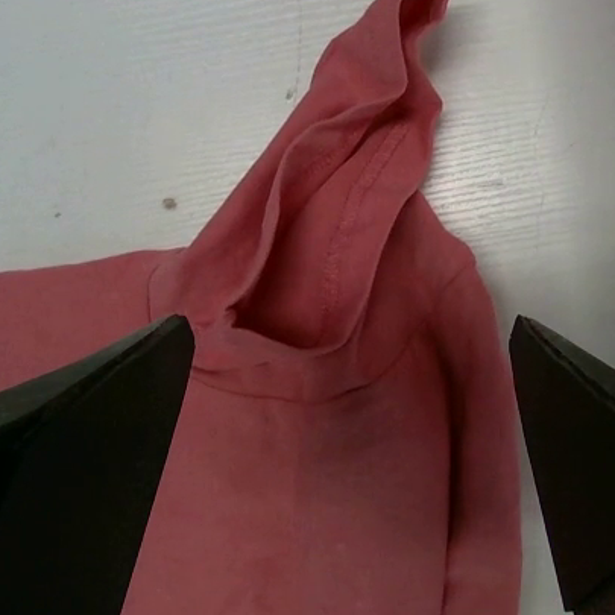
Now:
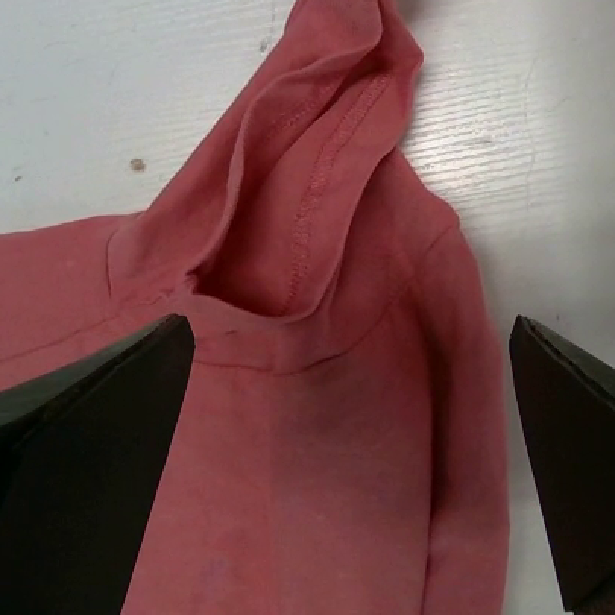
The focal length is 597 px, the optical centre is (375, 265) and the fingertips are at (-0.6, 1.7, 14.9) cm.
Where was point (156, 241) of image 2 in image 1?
[195, 277]
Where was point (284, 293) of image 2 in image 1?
[316, 327]
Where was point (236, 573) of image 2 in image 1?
[260, 601]
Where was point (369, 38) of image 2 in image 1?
[395, 90]
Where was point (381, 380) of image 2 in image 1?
[399, 410]
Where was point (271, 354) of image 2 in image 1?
[300, 385]
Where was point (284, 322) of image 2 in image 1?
[315, 354]
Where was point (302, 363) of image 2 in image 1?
[330, 394]
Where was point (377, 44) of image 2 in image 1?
[402, 95]
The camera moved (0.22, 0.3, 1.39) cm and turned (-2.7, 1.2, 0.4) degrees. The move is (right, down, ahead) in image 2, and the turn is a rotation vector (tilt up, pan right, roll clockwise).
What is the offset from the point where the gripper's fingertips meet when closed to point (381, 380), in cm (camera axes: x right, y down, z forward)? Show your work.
Same point in image 1: (399, 410)
Lens distortion: small
With the camera's turn undone = (399, 410) rotated by (2.7, -1.2, -0.4) degrees = (387, 380)
Disparity in x = 387 − 381 = 6 px, too small to triangulate
Estimated depth ≈ 22.8 cm
Right of the camera = (x − centre x) × depth ÷ focal length = (381 − 375) × 22.8 ÷ 597 = 0.2 cm
Down from the camera = (y − centre y) × depth ÷ focal length = (380 − 265) × 22.8 ÷ 597 = 4.4 cm
From the fingertips = (right, down, depth) − fingertips = (0.2, 4.4, 22.8) − (-0.6, 1.7, 14.9) = (0.8, 2.7, 7.9) cm
Between the fingers? no
